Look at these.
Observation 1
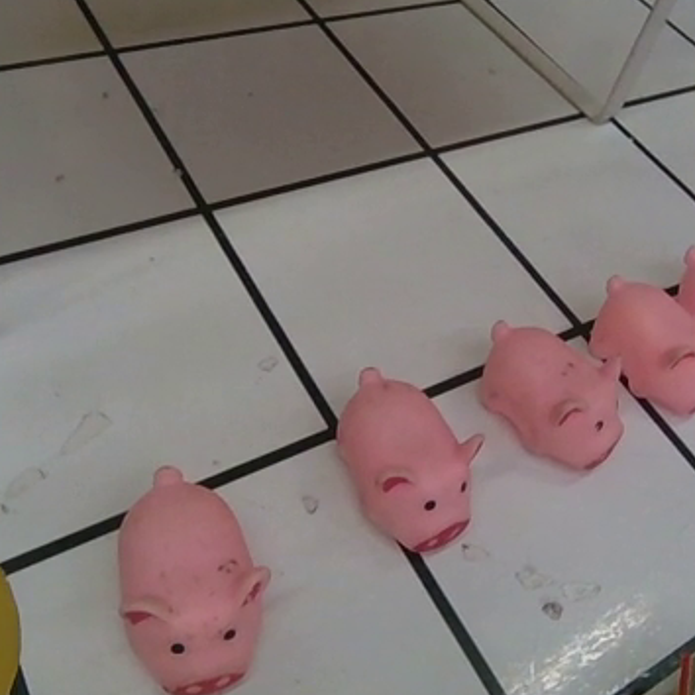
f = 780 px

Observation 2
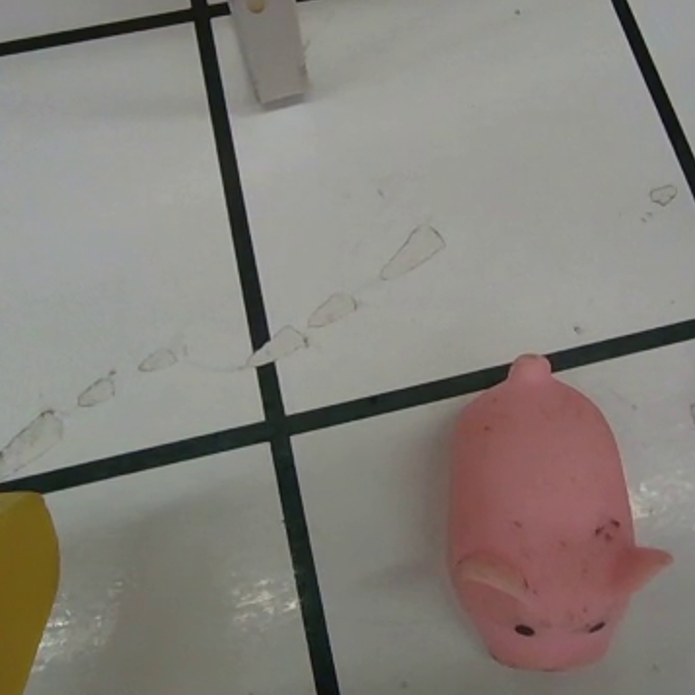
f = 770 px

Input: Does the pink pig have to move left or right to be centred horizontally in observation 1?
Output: right
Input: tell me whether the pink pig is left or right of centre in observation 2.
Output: right
